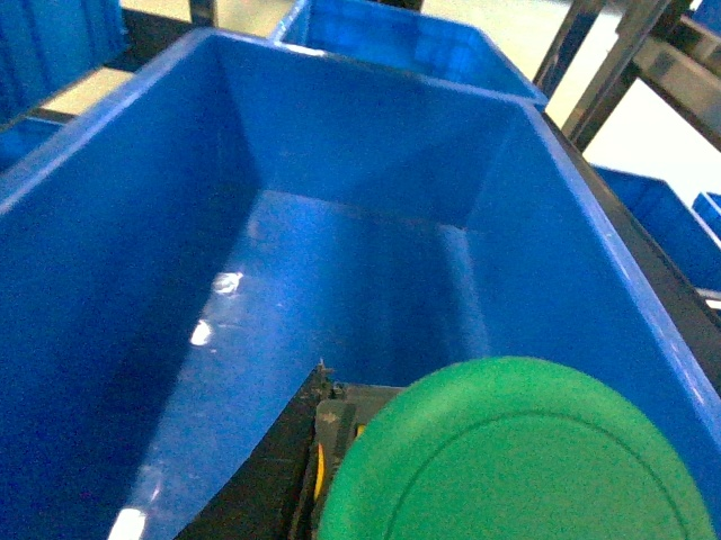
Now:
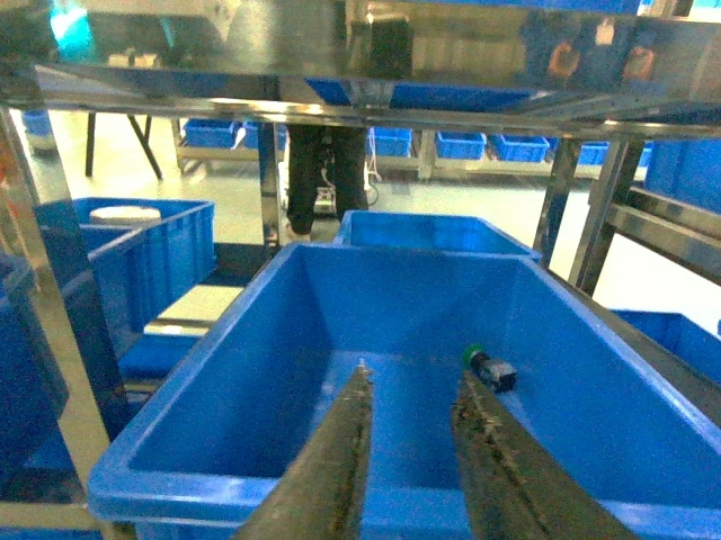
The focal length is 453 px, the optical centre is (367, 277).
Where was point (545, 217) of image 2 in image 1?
[560, 42]
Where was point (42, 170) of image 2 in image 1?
out of view
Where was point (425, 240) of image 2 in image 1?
[403, 49]
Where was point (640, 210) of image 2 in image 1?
[679, 51]
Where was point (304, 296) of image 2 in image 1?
[223, 111]
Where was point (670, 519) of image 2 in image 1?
out of view
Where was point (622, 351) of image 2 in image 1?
[636, 283]
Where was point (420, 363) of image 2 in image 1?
[367, 219]
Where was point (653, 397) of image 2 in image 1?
[667, 371]
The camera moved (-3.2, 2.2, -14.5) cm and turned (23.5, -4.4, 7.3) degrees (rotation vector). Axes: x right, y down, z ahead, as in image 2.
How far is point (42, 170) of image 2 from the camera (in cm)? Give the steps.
Match in image 1: out of view, so can't triangulate
Estimated depth ≈ 28.8 cm
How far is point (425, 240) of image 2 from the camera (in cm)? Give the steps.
Match in image 1: (403, 49)
Lens distortion: small
Corrected for the turn = (403, 49) rotated by (-23.5, 4.4, -7.3) degrees = (418, 246)
Disparity in x = 418 - 425 = -7 px, too small to triangulate
Estimated depth ≈ 109.1 cm
